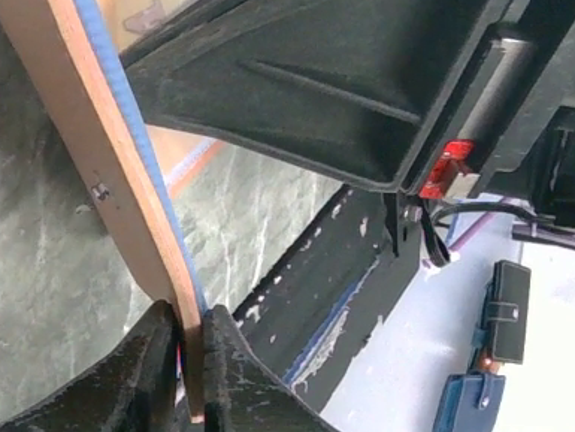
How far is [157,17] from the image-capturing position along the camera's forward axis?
191 mm

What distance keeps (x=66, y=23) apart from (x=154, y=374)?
6.1 cm

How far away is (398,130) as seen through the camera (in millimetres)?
178

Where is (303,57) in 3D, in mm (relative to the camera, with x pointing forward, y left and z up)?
(167, -4, 40)

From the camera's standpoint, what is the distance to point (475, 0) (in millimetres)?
150

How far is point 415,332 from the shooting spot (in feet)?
1.705

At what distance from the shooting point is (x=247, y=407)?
3.40 inches

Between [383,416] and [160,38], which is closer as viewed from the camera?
[160,38]

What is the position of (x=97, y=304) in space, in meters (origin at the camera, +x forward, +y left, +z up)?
(0.202, 0.061, -0.028)

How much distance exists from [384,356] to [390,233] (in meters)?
0.100

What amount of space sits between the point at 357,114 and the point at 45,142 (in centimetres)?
8.6

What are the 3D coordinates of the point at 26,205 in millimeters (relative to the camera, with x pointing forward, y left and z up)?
(170, 72, 3)

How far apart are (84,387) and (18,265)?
0.094m

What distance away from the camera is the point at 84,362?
7.95 inches

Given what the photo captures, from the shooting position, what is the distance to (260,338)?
0.302 metres

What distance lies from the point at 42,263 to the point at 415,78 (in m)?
0.114

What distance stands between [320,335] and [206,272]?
0.119 metres

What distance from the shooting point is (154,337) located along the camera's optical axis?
0.116m

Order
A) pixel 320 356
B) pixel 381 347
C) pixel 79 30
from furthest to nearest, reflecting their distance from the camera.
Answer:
pixel 381 347 → pixel 320 356 → pixel 79 30

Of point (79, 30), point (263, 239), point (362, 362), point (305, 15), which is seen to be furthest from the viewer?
point (362, 362)

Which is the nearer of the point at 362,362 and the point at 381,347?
the point at 362,362

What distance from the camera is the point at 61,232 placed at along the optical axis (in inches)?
7.23

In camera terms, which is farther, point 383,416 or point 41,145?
point 383,416
